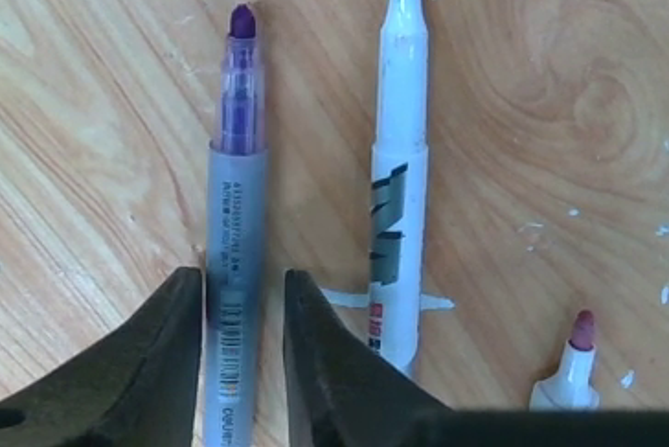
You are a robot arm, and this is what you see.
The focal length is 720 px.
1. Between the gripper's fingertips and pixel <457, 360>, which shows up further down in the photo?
pixel <457, 360>
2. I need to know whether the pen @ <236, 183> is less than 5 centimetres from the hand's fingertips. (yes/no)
yes
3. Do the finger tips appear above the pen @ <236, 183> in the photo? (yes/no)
no
